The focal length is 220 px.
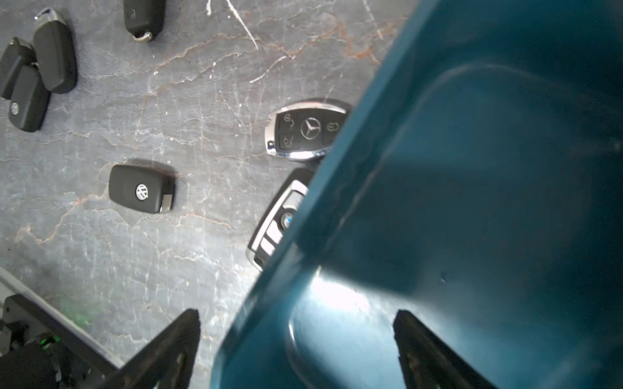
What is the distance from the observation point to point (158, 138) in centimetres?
19.6

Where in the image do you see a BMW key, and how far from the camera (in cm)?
(279, 218), 14.3 cm

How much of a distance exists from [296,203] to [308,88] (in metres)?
0.077

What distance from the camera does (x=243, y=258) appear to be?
17.2cm

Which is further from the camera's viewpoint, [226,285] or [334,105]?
[226,285]

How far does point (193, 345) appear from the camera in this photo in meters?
0.088

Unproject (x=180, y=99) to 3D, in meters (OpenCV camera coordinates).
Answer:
(-0.103, -0.076, 0.188)

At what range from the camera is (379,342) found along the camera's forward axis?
0.141 m

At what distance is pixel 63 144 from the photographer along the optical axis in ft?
0.776

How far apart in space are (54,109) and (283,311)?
12.60 inches

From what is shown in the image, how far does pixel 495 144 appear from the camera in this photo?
0.386 feet

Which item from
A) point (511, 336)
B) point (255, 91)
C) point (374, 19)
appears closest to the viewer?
point (511, 336)

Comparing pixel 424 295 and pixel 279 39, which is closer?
pixel 424 295

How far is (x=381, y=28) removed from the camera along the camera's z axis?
0.139 m

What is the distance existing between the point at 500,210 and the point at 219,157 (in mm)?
188

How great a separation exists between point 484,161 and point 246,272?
0.169 meters

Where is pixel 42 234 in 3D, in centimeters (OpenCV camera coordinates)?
(-29.6, 4.3, 25.0)

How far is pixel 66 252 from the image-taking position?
0.779 ft
